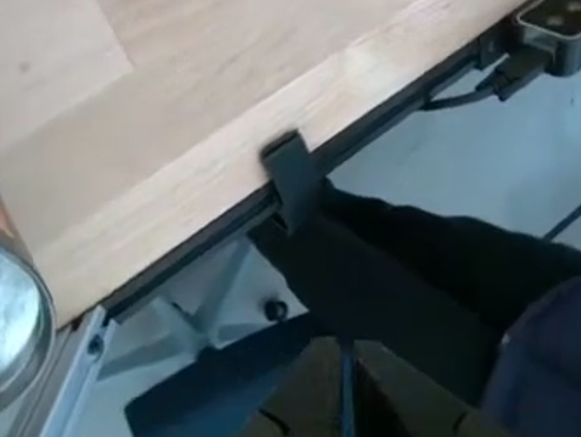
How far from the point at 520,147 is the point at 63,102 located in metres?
2.062

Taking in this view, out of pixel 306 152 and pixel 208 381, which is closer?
pixel 306 152

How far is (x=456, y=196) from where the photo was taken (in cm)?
198.1

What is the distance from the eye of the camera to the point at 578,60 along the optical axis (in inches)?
13.38

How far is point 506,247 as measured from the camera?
0.813 meters

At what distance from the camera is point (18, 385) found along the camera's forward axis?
0.178 meters

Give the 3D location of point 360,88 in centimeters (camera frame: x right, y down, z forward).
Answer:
(4.0, -7.3, 32.8)

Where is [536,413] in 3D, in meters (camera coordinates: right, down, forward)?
(0.271, 0.214, 0.606)

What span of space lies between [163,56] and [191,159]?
5.3cm

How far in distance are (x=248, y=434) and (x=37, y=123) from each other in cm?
20.7

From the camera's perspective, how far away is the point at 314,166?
322 millimetres

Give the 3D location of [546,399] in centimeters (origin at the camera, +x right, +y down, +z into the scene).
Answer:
(28.5, 20.0, 61.2)

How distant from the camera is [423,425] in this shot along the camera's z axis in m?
0.069

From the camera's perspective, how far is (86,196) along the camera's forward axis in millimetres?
263

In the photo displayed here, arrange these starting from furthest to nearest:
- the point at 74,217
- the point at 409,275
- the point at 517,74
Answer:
the point at 409,275
the point at 517,74
the point at 74,217

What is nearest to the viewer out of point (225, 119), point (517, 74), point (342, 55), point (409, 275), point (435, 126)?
point (225, 119)

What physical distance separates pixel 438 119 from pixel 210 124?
1577 millimetres

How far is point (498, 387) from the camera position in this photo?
2.047 ft

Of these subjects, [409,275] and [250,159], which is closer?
[250,159]

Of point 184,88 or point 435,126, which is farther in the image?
point 435,126

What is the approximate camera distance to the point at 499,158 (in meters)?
2.026

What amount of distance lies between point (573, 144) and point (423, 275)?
1.749 m

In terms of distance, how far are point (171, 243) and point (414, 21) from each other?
0.606 feet
